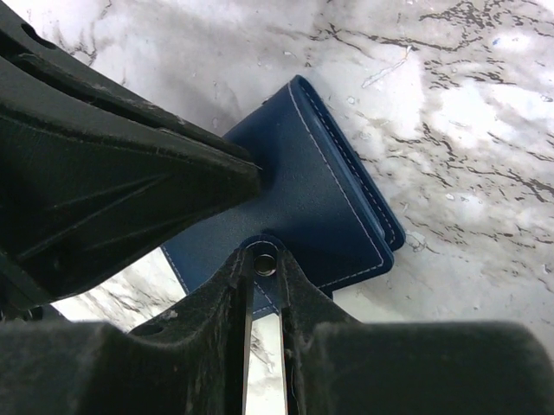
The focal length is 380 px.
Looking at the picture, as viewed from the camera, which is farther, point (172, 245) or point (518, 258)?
point (172, 245)

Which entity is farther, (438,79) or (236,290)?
(438,79)

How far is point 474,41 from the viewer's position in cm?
11.3

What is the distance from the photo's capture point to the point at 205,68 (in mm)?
165

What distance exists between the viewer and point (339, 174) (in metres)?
0.134

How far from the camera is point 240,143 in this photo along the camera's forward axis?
15.3 cm

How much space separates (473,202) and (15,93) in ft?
0.443

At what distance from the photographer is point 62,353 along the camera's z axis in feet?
0.105

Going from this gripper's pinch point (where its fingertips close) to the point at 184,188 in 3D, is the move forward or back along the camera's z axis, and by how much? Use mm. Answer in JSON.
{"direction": "back", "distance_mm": 28}

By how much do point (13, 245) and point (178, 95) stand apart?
0.339ft

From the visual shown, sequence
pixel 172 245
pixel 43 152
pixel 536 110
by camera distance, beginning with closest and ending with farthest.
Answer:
1. pixel 43 152
2. pixel 536 110
3. pixel 172 245

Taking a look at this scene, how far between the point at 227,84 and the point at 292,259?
0.270 ft

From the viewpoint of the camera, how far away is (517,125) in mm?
115

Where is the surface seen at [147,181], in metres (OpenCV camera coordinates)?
(-0.039, -0.008, 0.113)

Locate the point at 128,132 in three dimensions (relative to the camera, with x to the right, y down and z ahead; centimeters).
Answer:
(-4.1, -2.0, 10.3)

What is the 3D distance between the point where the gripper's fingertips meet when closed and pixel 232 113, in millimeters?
65

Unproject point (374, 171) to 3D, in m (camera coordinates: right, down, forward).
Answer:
(0.037, -0.014, 0.142)

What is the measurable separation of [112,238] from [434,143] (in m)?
0.113

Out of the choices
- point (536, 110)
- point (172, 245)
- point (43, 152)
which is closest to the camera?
point (43, 152)

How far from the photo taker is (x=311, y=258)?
0.486 feet

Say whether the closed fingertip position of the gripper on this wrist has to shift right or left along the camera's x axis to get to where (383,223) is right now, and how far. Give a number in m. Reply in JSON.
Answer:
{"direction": "right", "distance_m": 0.045}

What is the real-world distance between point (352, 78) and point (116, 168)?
0.086 m

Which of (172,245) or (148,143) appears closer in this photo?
(148,143)

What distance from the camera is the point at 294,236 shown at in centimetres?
15.0

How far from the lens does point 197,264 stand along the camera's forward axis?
184 mm

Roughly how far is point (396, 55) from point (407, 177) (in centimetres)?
4.2

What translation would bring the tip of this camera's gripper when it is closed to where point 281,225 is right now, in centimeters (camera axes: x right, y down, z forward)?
(0.7, -1.3, 0.3)
